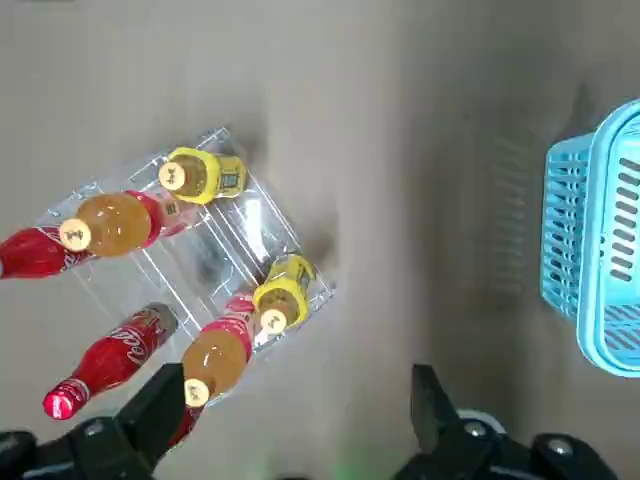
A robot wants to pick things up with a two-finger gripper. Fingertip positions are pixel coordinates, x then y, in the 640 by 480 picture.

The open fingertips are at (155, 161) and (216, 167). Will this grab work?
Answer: Yes

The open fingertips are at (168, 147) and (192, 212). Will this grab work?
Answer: Yes

